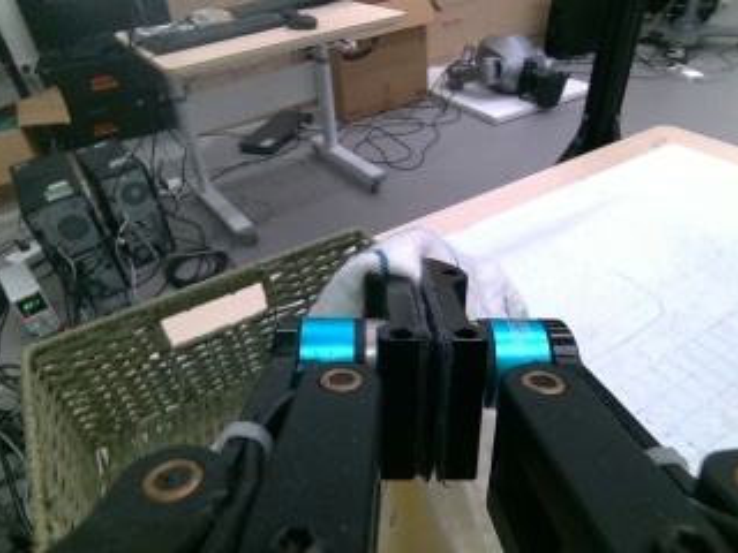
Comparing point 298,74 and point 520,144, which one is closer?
point 298,74

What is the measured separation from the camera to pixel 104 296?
1518 millimetres

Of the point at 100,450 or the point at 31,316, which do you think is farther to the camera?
the point at 31,316

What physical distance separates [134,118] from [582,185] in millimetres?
2389

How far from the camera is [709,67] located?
2.799 m

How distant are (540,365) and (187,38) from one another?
1.641m

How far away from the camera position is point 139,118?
247.0 centimetres

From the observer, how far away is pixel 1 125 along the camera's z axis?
6.750ft

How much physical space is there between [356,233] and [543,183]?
1.363 feet

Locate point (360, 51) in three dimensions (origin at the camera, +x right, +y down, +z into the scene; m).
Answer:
(-0.040, -1.070, 2.375)

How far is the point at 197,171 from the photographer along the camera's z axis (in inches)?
72.52

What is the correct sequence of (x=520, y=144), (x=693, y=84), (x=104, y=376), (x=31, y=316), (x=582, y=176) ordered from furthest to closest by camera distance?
(x=693, y=84) > (x=520, y=144) > (x=31, y=316) > (x=582, y=176) > (x=104, y=376)

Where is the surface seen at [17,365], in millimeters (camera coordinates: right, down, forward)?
(-893, 225, 1248)

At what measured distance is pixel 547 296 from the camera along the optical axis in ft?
1.676

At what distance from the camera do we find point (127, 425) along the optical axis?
0.398 meters

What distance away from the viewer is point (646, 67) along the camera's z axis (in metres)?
2.871

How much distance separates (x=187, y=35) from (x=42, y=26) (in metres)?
1.324

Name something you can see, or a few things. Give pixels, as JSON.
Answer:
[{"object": "cloth", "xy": [416, 254]}]
